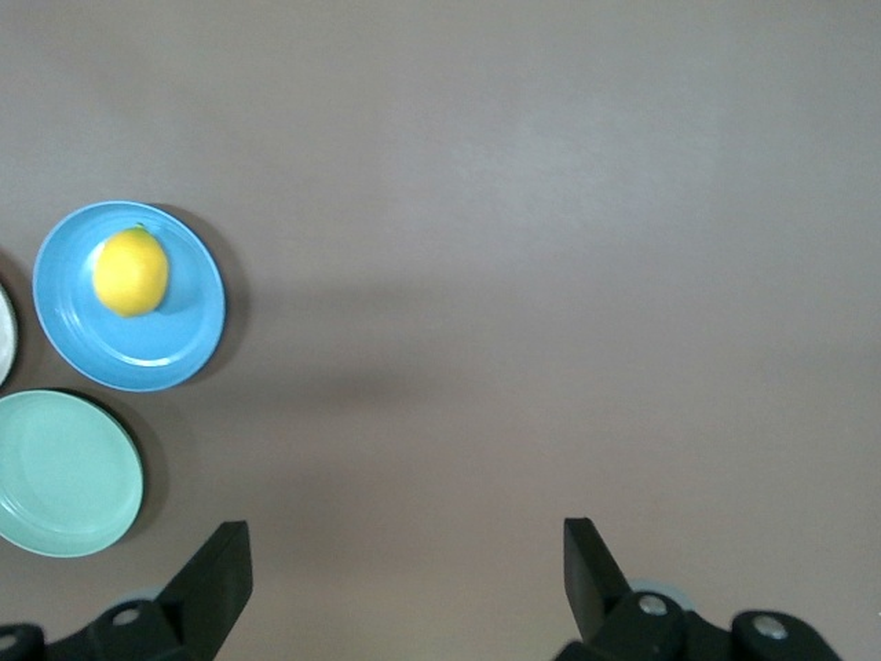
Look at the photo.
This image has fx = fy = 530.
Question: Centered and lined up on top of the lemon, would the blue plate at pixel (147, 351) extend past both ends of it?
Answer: Yes

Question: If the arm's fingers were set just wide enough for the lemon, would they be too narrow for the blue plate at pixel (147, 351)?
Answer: Yes

